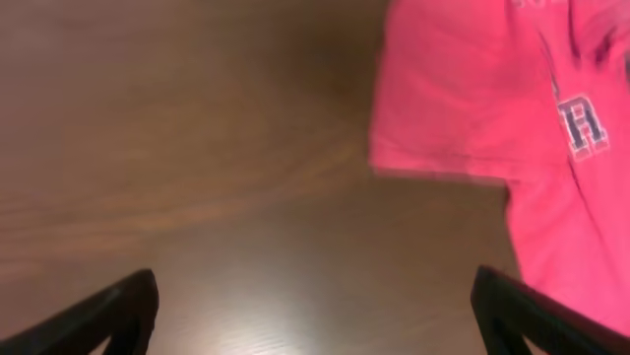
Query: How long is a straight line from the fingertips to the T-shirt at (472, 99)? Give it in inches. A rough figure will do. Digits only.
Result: 12
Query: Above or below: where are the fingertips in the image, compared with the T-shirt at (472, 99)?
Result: below
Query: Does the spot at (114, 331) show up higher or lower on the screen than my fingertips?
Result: lower
